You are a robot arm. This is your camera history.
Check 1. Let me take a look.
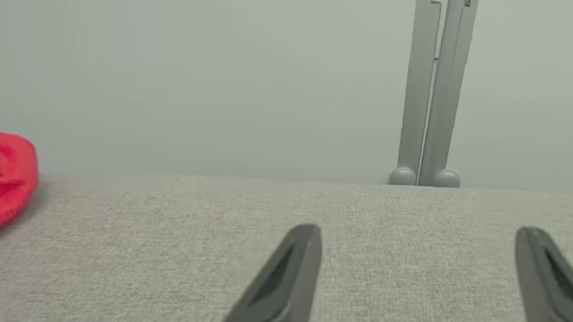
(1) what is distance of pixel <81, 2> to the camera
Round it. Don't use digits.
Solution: sixty-five centimetres
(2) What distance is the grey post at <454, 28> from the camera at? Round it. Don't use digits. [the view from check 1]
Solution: sixty centimetres
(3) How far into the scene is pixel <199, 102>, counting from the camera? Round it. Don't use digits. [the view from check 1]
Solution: sixty-nine centimetres
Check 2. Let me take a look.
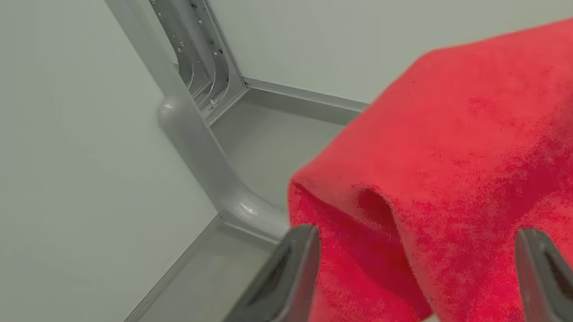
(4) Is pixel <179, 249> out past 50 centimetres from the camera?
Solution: yes
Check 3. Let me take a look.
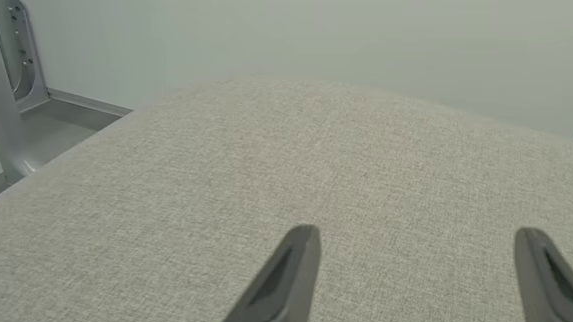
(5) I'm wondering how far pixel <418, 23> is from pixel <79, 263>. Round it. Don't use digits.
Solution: fifty-nine centimetres
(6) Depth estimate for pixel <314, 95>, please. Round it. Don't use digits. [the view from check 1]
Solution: sixty-six centimetres
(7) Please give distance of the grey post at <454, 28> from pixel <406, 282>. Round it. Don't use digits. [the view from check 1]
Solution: forty-four centimetres
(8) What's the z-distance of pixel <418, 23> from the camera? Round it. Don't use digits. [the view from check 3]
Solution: seventy-one centimetres
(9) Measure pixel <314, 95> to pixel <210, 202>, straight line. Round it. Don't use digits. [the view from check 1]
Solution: thirty-four centimetres
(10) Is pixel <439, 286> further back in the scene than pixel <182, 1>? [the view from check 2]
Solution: no
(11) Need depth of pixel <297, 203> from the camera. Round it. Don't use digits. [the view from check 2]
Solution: fourteen centimetres
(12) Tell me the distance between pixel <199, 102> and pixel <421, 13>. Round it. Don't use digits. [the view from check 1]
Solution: thirty-one centimetres
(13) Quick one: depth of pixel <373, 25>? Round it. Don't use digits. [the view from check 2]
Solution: sixty-four centimetres
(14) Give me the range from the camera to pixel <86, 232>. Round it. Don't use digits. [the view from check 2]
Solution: fifty-three centimetres
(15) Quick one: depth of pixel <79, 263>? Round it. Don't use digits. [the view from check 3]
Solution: twenty-six centimetres
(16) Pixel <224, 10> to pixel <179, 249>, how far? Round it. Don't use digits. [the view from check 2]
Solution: thirty-eight centimetres
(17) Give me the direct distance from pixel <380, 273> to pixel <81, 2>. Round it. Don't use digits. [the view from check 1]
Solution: fifty-four centimetres
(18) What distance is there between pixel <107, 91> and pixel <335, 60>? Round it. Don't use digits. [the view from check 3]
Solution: forty-six centimetres
